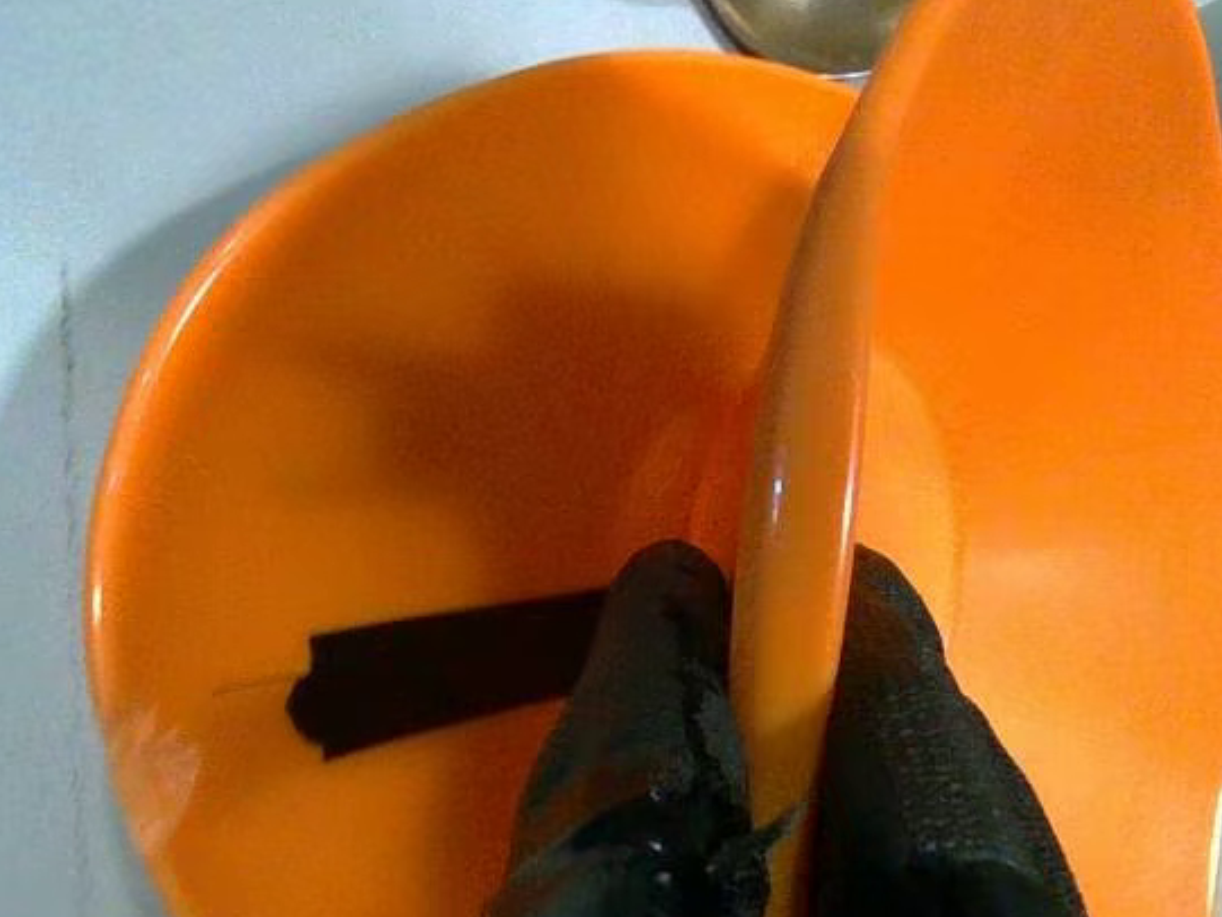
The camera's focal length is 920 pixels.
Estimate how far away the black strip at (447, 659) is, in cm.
13.3
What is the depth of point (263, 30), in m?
0.131
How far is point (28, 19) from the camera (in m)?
0.116
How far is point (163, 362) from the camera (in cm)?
10.3
